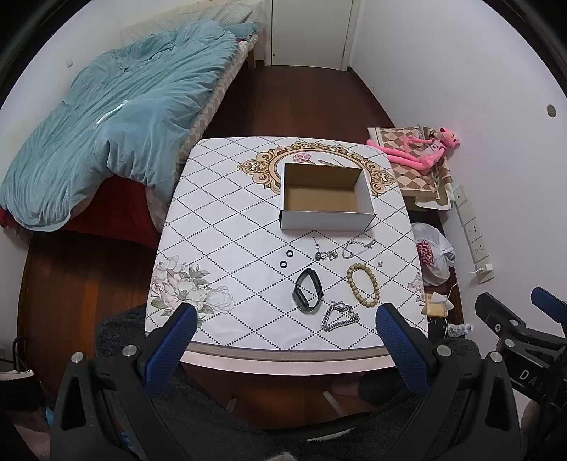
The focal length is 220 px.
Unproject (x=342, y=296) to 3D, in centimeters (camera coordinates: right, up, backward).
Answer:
(10.8, -10.3, -38.7)

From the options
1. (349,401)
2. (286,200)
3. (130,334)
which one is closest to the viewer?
(130,334)

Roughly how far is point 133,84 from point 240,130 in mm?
761

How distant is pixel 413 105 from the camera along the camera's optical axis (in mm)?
978

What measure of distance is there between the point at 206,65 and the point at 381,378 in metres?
1.244

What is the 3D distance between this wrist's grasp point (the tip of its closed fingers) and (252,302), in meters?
0.263

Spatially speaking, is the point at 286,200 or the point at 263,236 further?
the point at 286,200

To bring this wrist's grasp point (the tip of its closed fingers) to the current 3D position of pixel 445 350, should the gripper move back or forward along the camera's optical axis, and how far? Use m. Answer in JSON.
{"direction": "back", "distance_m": 0.069}

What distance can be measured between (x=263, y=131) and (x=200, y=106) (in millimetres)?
727

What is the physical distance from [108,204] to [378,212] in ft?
2.539

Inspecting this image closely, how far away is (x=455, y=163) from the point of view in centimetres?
74.2

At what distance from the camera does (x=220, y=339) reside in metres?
0.344

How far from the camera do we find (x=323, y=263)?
0.414 metres

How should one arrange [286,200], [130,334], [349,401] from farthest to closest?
[349,401]
[286,200]
[130,334]

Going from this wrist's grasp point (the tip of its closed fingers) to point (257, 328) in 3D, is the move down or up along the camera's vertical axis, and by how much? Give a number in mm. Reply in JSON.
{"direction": "down", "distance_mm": 117}

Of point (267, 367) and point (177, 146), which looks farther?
point (177, 146)

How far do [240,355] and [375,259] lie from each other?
0.321 meters

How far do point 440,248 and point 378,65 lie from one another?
1.580 m

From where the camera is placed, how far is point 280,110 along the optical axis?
1.380m

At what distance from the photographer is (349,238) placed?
0.440 metres

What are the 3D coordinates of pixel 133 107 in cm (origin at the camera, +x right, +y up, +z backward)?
(-39.9, 34.9, -38.6)

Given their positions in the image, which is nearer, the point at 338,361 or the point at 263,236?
the point at 338,361

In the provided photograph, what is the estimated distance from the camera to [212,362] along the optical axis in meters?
0.322

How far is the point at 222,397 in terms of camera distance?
630mm

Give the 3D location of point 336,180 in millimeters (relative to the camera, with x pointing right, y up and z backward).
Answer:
(116, 137, -471)

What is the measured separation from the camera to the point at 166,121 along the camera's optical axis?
42.6 cm

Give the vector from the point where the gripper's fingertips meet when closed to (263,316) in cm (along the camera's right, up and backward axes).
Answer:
(-3.7, -9.9, -23.5)
